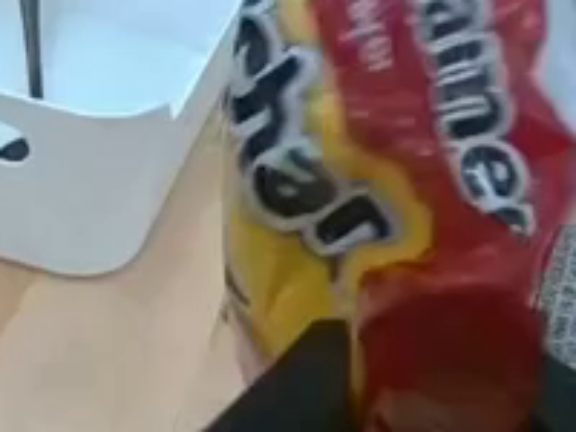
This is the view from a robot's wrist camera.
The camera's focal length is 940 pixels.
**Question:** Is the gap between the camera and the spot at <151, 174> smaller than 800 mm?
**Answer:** Yes.

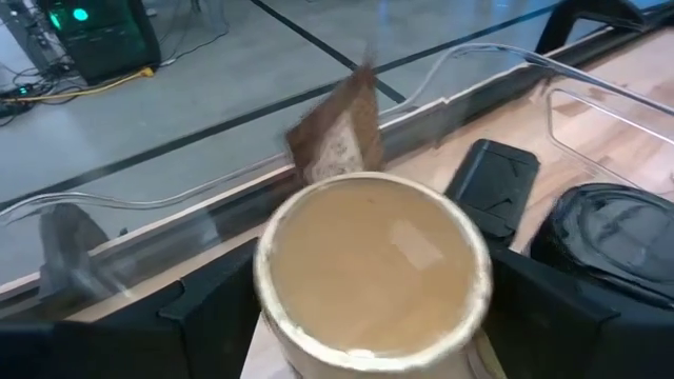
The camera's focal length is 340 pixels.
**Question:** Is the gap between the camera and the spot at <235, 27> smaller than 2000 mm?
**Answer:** No.

